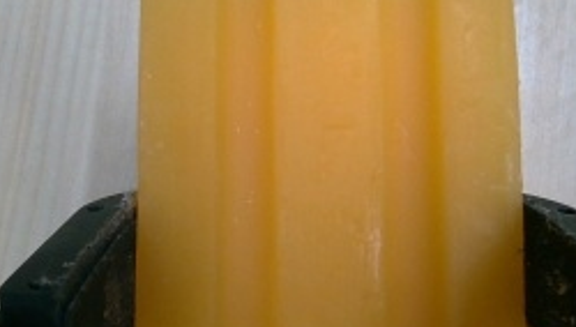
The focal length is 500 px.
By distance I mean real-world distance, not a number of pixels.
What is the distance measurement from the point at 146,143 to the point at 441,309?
0.052 meters

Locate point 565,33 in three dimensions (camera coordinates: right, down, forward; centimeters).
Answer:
(10.0, -4.7, 18.5)

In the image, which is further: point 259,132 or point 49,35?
point 49,35

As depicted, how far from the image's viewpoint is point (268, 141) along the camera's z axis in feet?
0.256

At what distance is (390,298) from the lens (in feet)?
0.248

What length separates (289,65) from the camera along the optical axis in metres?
0.079

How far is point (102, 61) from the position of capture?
0.592 ft

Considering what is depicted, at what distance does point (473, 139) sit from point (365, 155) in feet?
0.058

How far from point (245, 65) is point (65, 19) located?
13.1 centimetres

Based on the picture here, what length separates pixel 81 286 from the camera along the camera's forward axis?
0.067 m

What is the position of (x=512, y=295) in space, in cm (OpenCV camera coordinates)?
(3.5, 2.1, 7.7)

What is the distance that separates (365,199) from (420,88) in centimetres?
2.0

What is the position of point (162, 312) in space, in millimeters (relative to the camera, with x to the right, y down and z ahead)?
(-19, 23, 75)

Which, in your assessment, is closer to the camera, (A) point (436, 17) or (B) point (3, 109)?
(A) point (436, 17)

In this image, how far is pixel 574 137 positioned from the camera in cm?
18.0

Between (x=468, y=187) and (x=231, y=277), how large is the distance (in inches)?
1.55

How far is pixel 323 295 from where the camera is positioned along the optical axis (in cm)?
7.4

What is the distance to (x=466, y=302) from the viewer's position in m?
0.076

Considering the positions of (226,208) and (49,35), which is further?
(49,35)

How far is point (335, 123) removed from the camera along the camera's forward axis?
0.257 ft
